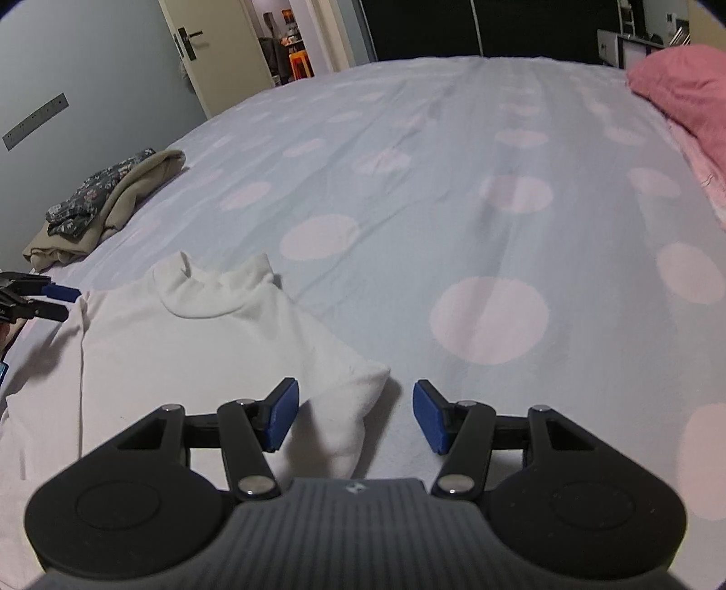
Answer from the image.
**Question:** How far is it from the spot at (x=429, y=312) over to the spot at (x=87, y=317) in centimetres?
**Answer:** 40.2 cm

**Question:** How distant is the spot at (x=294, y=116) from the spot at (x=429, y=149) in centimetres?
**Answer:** 46.6 cm

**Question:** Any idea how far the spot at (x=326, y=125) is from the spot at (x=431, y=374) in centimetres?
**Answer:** 55.1 cm

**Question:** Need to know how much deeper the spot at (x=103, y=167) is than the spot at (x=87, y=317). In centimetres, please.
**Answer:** 110.1 cm

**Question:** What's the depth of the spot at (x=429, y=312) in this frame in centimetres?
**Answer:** 21.5 cm

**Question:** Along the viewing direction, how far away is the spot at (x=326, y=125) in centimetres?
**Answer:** 57.4 cm

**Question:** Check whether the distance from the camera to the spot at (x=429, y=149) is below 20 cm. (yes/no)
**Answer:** no

